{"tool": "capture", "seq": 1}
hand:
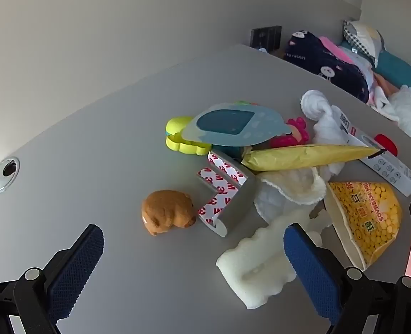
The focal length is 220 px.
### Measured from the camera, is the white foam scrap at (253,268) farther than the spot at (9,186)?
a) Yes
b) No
b

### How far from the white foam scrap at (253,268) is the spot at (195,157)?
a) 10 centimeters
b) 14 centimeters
b

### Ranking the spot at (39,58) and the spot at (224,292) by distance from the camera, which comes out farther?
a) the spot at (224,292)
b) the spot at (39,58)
b

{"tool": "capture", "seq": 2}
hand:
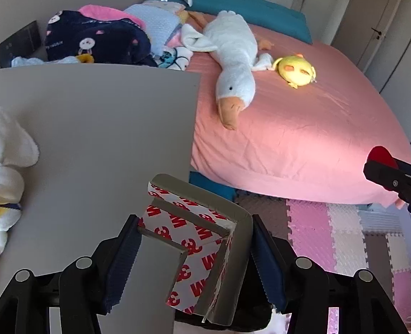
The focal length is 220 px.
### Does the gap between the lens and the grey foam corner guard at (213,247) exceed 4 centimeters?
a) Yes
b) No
a

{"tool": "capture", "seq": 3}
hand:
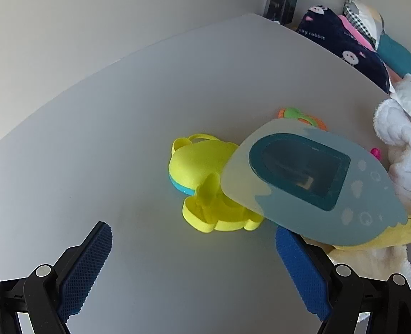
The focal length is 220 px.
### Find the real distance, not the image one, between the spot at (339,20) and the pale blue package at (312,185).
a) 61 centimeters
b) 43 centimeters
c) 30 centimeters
a

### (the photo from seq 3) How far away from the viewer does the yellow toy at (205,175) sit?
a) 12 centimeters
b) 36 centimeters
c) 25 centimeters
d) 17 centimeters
a

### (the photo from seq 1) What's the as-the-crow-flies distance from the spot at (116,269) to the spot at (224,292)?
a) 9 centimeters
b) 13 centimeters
a

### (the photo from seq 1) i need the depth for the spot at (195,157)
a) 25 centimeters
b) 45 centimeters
a

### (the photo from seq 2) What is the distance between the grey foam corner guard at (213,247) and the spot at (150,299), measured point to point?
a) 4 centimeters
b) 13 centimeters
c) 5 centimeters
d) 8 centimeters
d

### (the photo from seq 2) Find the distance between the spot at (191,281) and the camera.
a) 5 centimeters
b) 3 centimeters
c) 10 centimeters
c

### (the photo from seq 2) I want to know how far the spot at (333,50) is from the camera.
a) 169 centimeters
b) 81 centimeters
a

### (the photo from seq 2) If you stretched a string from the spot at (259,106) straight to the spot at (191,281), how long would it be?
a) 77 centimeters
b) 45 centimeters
a

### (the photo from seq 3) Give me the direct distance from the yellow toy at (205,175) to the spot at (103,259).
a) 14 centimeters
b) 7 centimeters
b

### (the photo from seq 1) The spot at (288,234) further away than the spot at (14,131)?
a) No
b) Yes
a

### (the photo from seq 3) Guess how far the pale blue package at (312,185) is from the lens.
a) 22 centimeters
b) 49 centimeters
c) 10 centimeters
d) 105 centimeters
c

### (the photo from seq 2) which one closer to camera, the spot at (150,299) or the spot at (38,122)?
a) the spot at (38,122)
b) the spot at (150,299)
b

